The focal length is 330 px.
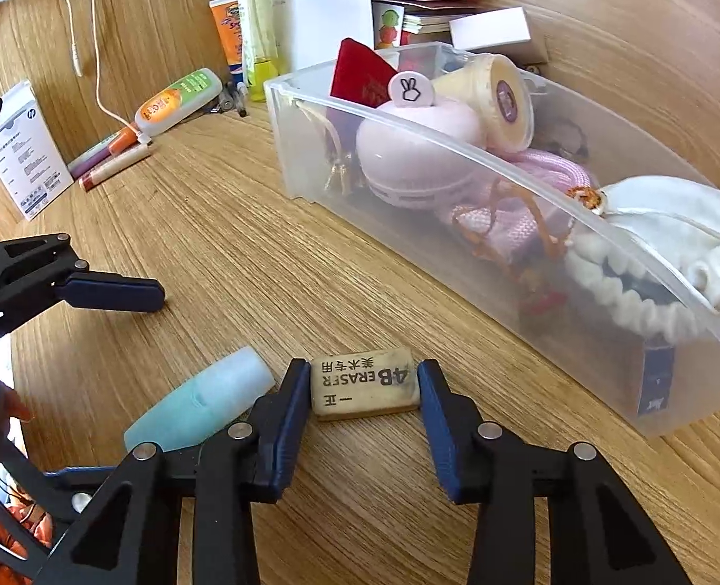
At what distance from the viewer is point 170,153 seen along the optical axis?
245 millimetres

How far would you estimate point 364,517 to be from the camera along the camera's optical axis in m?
0.093

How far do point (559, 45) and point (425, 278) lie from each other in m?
0.271

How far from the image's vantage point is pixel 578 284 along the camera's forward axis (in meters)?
0.089

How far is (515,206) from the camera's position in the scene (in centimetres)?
9.0

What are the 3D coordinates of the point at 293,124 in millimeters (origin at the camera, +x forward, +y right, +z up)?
(141, -32, 81)

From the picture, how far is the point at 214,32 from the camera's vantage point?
0.271m

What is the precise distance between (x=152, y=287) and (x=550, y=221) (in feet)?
0.544

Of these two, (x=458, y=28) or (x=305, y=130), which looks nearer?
(x=305, y=130)

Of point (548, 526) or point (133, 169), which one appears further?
point (133, 169)

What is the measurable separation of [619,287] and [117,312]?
0.733 ft

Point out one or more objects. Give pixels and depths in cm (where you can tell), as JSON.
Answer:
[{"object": "cream tub", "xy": [504, 96], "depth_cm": 15.3}, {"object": "bin", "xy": [710, 360]}, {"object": "white box", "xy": [31, 149]}, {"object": "pink round case", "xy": [419, 149], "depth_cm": 10.2}, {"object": "white mask", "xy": [683, 233]}]

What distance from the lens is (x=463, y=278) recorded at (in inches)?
5.29

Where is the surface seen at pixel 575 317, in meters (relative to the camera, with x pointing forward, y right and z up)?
(0.099, 0.077, -0.009)

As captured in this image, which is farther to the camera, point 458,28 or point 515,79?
point 458,28

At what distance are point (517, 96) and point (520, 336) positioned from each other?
14.9 cm

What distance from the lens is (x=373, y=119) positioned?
0.106m

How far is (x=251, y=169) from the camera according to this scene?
0.216m
